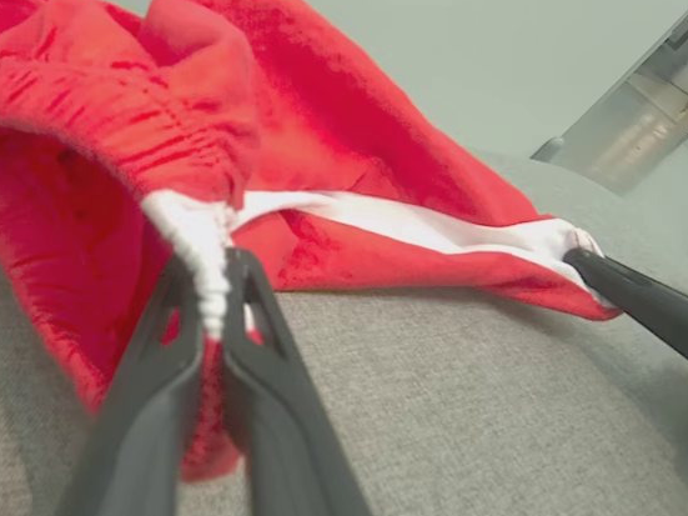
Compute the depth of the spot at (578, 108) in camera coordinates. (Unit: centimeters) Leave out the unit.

113.0

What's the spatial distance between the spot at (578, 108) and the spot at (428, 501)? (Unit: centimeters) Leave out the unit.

107.2

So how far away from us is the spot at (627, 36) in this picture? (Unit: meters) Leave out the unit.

1.034

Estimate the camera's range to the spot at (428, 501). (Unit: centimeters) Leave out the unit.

17.2

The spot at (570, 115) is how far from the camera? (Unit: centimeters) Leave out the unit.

113.8

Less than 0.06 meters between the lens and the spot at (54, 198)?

No

